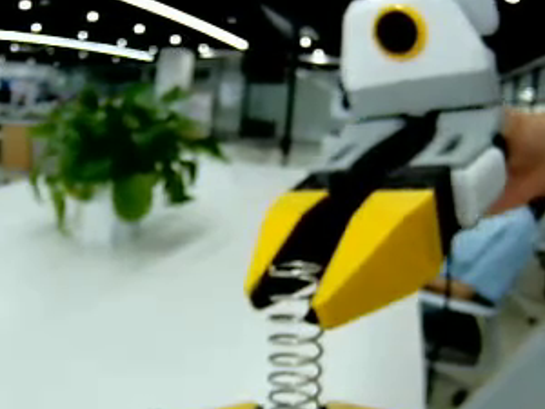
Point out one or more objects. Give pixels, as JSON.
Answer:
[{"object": "spring", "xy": [295, 360]}]

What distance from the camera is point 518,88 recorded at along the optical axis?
4.705 m

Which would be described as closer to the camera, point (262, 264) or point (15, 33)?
point (262, 264)

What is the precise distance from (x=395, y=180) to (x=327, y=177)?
0.032 m

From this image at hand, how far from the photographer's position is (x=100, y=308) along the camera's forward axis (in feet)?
1.524

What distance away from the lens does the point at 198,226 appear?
2.767 feet

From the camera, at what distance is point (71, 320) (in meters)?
0.423

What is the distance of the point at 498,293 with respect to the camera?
0.928 m

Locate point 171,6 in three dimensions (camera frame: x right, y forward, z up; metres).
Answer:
(-1.471, 4.960, 2.883)

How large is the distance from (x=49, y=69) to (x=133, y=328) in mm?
5947

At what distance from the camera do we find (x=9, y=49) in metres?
4.574

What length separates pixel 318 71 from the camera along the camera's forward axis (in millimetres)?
5632

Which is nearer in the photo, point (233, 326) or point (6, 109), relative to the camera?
point (233, 326)

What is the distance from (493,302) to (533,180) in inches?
35.34

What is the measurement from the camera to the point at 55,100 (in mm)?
5069

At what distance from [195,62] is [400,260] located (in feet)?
19.145

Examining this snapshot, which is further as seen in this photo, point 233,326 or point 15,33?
point 15,33

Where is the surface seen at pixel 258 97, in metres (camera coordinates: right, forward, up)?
(-0.192, 5.200, 1.482)
